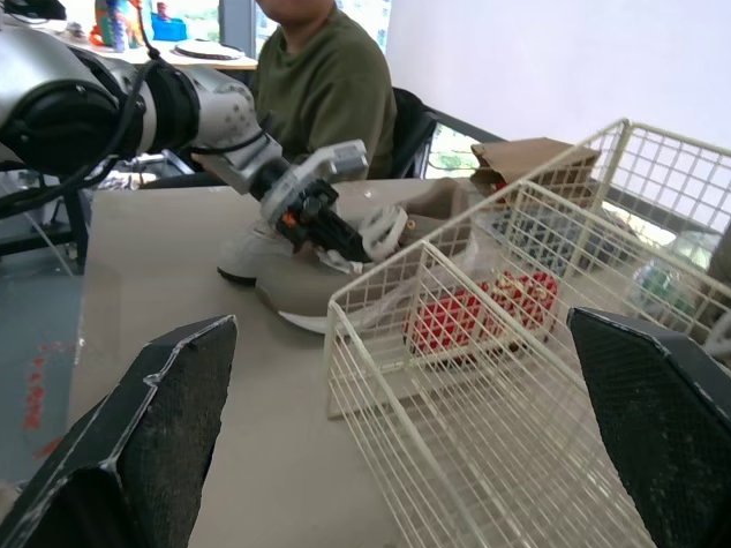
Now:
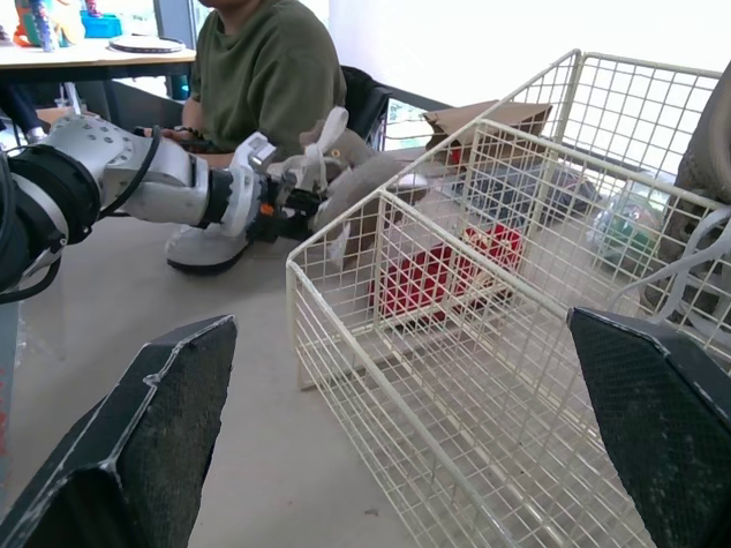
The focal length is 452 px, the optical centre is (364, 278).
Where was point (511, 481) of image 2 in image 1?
[525, 537]
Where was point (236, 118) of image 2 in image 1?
[289, 132]
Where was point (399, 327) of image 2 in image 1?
[428, 367]
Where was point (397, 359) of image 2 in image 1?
[423, 400]
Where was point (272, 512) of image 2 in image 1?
[294, 538]
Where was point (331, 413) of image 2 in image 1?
[357, 446]
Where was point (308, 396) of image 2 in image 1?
[335, 426]
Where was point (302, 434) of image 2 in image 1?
[328, 463]
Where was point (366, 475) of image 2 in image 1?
[385, 513]
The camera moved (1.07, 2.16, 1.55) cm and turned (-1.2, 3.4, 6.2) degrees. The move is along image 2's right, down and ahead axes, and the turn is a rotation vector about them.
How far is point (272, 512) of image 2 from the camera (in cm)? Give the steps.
Same point in image 1: (294, 538)
Lens distortion: small
Without the rotation = (294, 538) rotated by (1.2, -3.4, -6.2) degrees = (295, 535)
Parallax in x = 295 − 272 = 23 px
Pixels from centre = 295 − 364 = -69 px
Depth = (focal length × move right − pixels from centre × move ahead) / parallax = (452 × 1.07 − (-69) × 1.55) / 23 = (483.64 − (-106.95)) / 23 = 590.59 / 23 = 25.7 cm
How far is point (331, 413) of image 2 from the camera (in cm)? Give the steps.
Same point in image 1: (357, 446)
Lens distortion: small
Without the rotation = (357, 446) rotated by (1.2, -3.4, -6.2) degrees = (348, 437)
Parallax in y = 437 − 413 = 24 px
Pixels from centre = 437 − 278 = 159 px
Depth = (focal length × move down − pixels from centre × move ahead) / parallax = (452 × 2.16 − 159 × 1.55) / 24 = (976.32 − 246.45) / 24 = 729.87 / 24 = 30.4 cm
